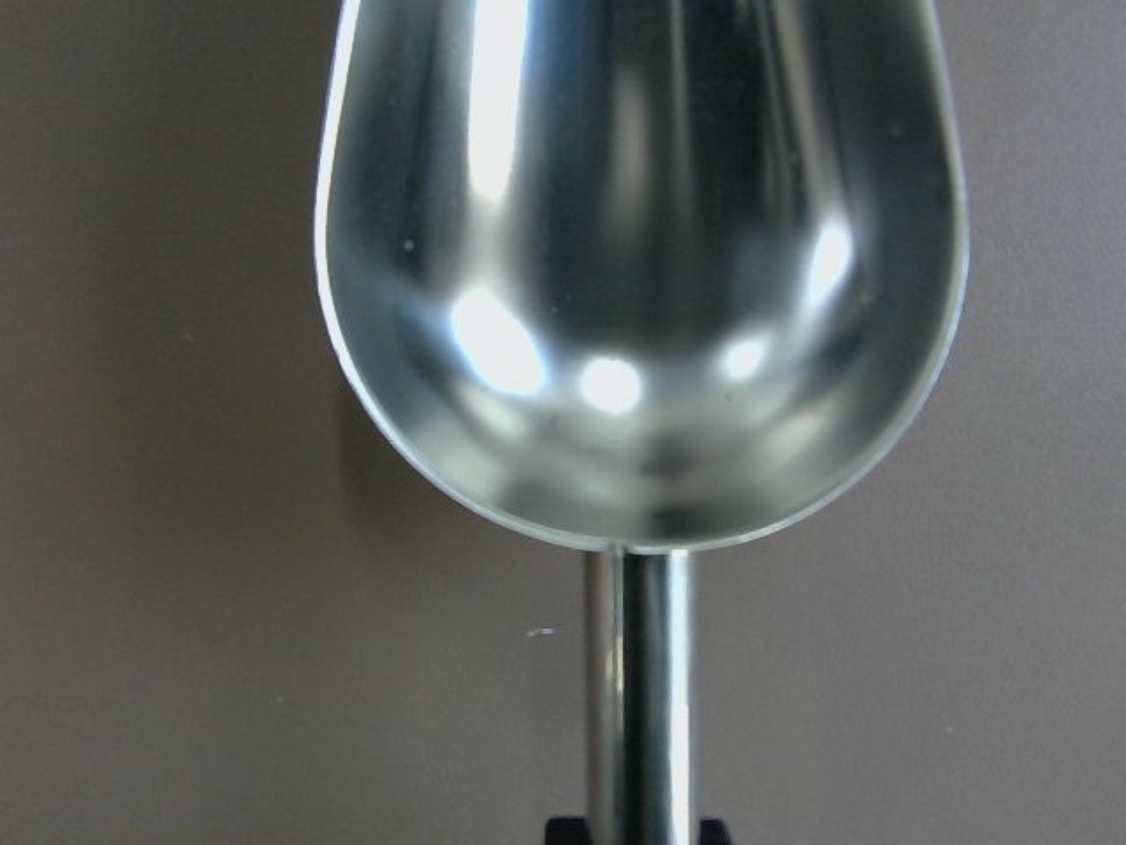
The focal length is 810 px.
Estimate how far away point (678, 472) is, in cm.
13.1
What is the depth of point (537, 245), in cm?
13.8
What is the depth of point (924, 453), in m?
0.177
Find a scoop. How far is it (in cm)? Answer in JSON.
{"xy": [643, 242], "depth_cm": 13.7}
